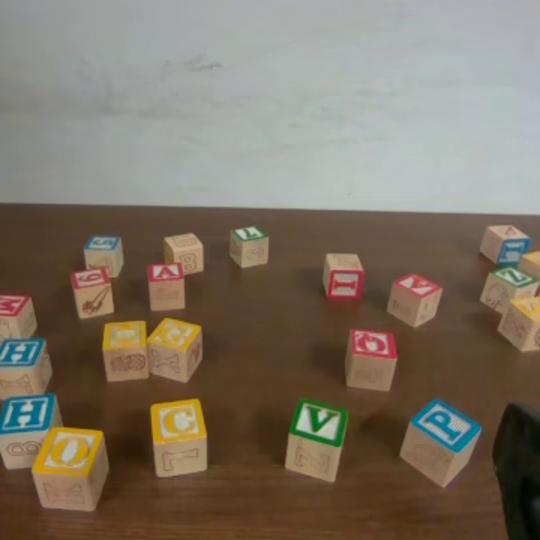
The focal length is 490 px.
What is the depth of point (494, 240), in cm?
50.7
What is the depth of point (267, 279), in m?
0.480
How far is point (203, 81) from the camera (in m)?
0.551
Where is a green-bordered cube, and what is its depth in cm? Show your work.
Pixel: (320, 420)
Edge pixels: (308, 475), (324, 404)
Span in the image = sqrt((324 - 308)^2 + (475 - 404)^2) = 73 px
True span ≈ 4.1 cm
Depth = focal length * true span / span in the image = 490 * 4.1 / 73 = 27.5 cm
